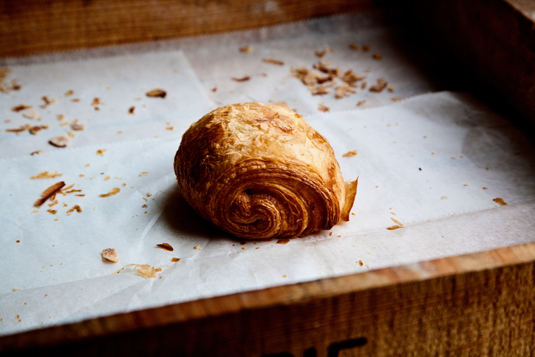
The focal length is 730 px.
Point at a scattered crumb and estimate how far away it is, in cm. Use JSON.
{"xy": [46, 175], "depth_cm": 45.7}
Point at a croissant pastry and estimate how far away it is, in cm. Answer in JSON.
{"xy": [261, 174], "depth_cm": 38.5}
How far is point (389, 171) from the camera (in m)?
0.463
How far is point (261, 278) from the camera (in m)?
0.377
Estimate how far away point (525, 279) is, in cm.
30.6
